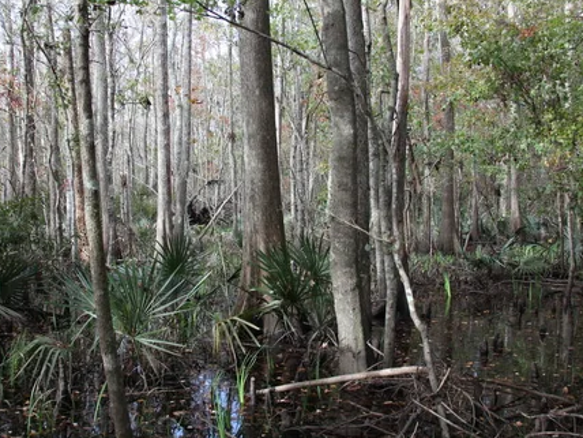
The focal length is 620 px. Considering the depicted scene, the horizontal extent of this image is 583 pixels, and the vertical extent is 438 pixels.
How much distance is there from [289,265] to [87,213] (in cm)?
390

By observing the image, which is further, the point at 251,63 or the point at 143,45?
the point at 143,45

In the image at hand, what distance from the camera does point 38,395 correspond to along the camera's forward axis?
17.6 feet

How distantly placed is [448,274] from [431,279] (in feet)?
1.34

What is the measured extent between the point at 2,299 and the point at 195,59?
32.9 m

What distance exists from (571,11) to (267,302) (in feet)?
26.5

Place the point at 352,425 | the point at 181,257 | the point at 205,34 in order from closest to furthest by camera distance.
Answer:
the point at 352,425 < the point at 181,257 < the point at 205,34

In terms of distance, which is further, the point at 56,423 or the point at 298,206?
the point at 298,206

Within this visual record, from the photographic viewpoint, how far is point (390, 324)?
6206 mm

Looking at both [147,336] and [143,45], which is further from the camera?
[143,45]

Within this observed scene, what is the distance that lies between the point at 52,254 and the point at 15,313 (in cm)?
316

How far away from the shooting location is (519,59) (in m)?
11.0

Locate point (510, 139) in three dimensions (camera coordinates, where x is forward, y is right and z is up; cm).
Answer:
(1320, 448, 163)

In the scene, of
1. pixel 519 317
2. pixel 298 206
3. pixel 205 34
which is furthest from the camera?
pixel 205 34

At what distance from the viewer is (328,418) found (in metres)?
5.52

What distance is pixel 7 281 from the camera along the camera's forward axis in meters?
8.89

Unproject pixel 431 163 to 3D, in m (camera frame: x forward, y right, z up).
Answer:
(16.39, 3.58, 1.44)

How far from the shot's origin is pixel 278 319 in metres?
7.65

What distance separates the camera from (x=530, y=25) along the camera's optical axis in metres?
11.5

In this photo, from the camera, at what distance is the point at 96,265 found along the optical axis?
3.71 m

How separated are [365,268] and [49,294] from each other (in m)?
4.82

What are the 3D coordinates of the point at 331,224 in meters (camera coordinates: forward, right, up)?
(6.19, 0.39, -0.05)

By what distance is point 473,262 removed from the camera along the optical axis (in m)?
15.8
